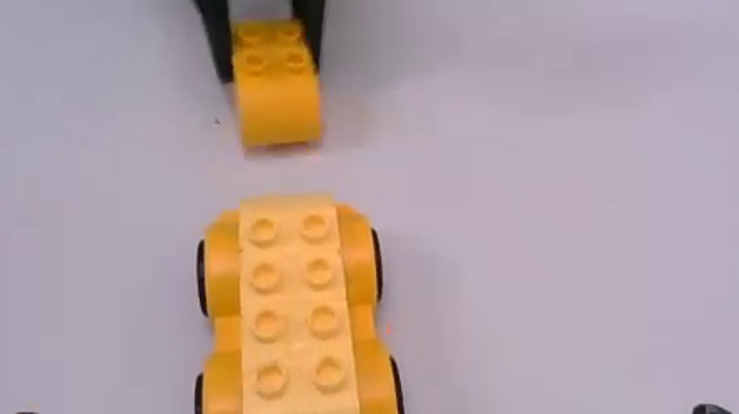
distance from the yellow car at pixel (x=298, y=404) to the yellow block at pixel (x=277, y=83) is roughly 5.2 inches
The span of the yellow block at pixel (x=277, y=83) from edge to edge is 1.3 inches.
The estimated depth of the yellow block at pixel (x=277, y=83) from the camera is 10.1 inches.
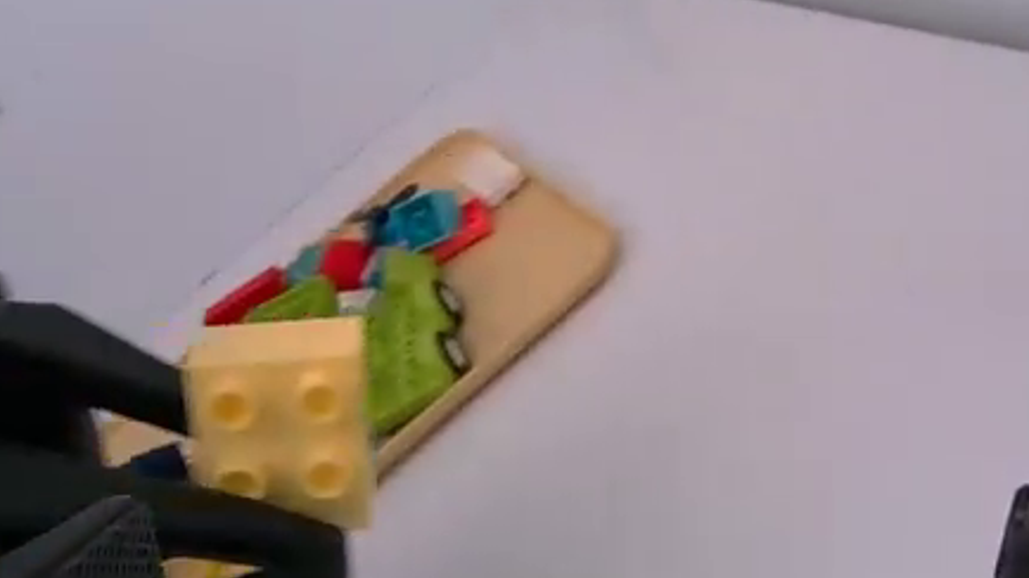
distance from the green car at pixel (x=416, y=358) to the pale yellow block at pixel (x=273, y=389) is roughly 12.3 inches
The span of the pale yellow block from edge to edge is 1.3 inches.
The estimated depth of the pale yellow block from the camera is 6.9 inches.
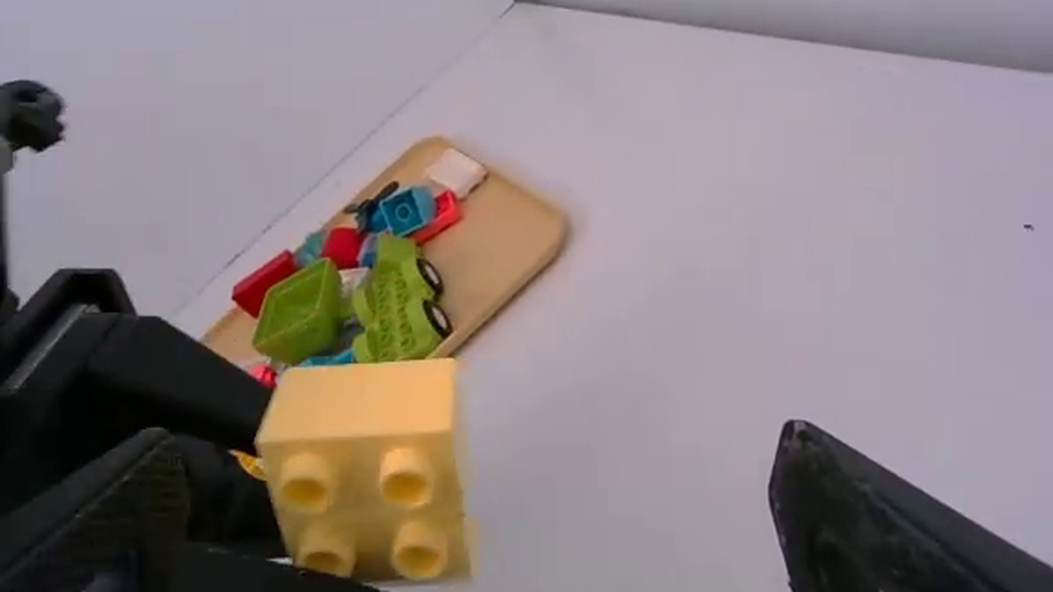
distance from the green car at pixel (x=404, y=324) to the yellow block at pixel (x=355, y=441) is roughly 13.9 inches
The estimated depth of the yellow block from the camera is 4.5 inches.
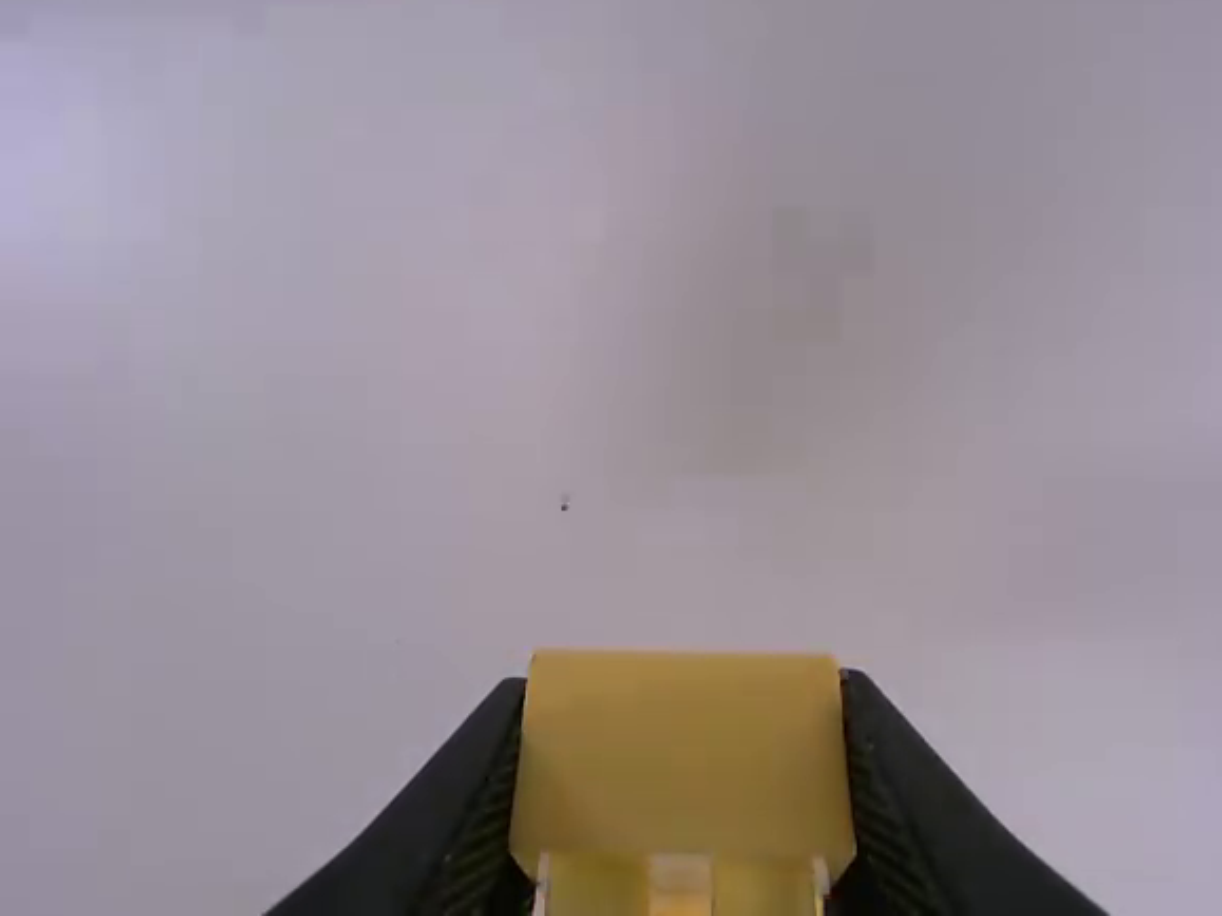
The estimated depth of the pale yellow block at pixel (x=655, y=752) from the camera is 3.2 inches.
